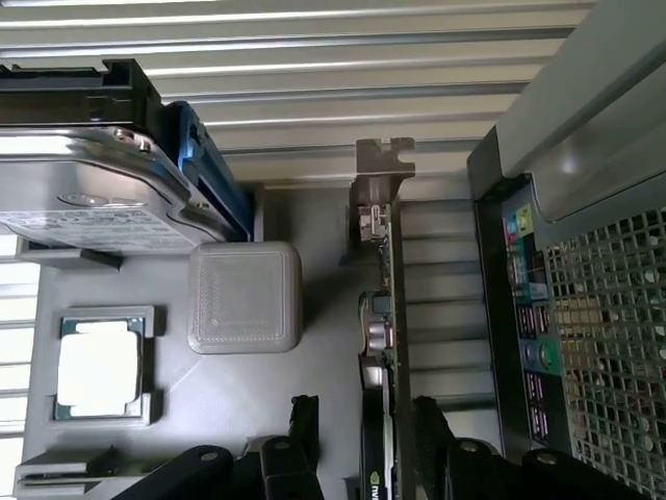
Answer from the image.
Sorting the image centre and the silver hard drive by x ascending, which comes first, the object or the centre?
the object

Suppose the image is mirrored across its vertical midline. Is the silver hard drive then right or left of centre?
right

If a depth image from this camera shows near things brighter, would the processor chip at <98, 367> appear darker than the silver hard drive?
yes

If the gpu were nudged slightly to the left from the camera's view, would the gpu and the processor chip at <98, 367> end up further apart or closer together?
closer together

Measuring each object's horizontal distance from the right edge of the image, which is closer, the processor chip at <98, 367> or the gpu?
the gpu

